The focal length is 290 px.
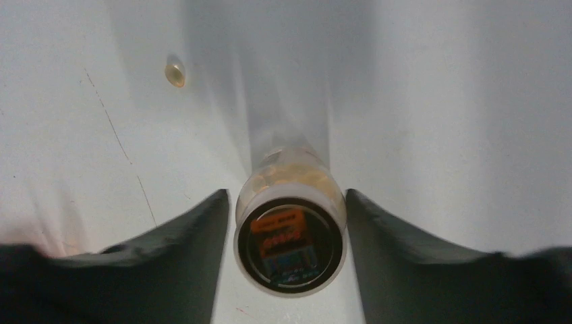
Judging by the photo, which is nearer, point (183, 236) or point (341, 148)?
point (183, 236)

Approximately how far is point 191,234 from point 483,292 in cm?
7.7

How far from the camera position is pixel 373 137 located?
7.38 inches

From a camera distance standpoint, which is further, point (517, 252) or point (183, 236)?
point (517, 252)

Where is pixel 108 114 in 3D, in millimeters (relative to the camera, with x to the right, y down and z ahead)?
(-117, -32, 187)

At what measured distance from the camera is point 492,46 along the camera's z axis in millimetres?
178

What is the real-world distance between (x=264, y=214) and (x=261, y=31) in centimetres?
12.8

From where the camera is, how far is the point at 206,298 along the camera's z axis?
0.355ft

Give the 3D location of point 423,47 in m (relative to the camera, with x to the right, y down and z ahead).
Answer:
(0.083, -0.072, 0.178)

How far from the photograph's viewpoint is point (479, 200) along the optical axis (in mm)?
194

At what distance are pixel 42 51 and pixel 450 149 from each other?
269 mm

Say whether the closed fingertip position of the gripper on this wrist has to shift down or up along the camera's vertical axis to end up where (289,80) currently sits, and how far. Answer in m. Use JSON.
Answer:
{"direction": "up", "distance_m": 0.069}

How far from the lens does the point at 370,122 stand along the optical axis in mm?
186

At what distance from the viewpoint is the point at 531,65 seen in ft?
0.588

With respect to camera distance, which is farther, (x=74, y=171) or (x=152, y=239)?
(x=74, y=171)

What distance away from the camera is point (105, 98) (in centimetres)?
18.6

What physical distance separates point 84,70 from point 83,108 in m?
0.024

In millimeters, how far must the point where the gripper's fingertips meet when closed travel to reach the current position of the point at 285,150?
45

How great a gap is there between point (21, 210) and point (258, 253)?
20.0 cm

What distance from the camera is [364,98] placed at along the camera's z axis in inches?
7.23

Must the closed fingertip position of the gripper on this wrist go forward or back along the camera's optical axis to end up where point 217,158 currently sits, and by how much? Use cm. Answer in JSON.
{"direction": "forward", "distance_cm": 4.1}

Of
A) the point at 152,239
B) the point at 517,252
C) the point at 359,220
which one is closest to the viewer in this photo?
the point at 152,239

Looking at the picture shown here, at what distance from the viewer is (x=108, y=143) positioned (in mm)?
190

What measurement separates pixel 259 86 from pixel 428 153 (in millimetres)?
118

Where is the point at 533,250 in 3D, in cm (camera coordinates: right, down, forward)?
(17.0, 6.0, 19.9)

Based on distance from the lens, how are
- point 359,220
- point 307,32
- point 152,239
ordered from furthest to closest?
point 307,32, point 359,220, point 152,239

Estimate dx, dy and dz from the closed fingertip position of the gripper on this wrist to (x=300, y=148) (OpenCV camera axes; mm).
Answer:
(8, -26, 39)
